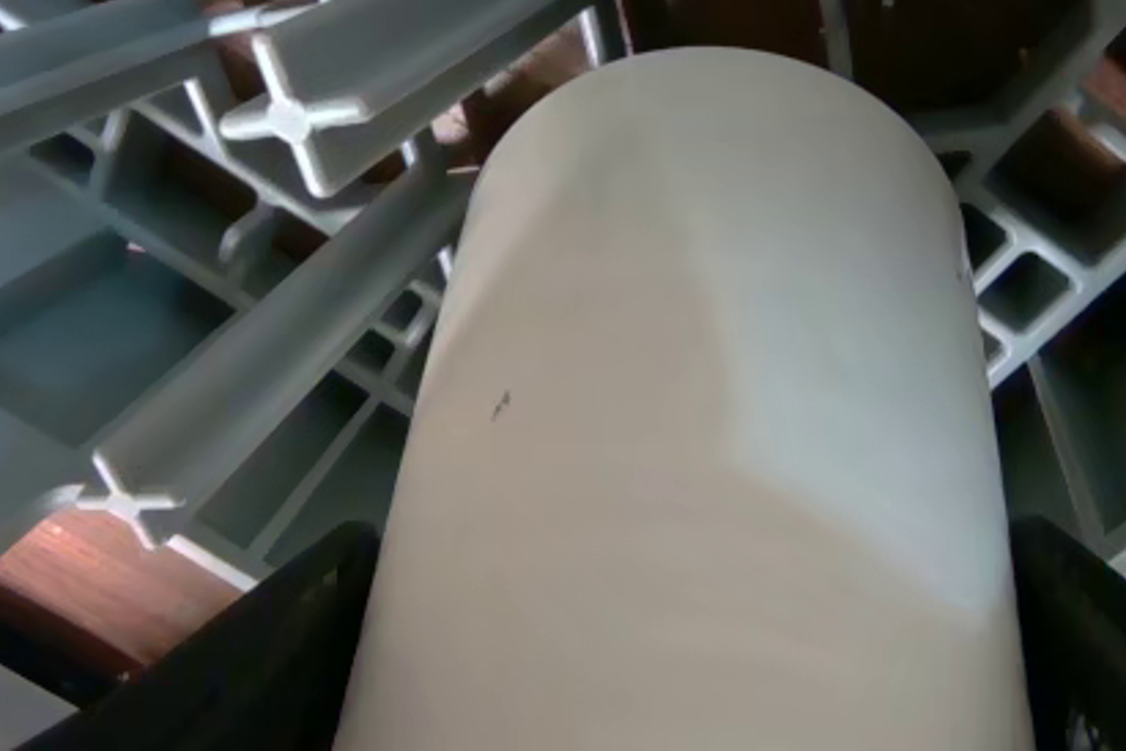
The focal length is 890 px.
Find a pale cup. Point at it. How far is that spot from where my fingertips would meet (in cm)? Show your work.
Where the fingertips would meet: at (663, 571), depth: about 9.5 cm
Pale cup: at (708, 313), depth: about 8.1 cm
Forward = object depth - fingertip depth = 8.1 - 9.5 = -1.4 cm
Right of the fingertips: about 0.4 cm
Down from the fingertips: about -2.9 cm
Straight-line distance = sqrt(forward^2 + right^2 + down^2) = sqrt((-1.4)^2 + 0.4^2 + (-2.9)^2) = 3.2 cm
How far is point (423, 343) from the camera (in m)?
0.184
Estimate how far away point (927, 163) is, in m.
0.108
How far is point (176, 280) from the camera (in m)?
0.181
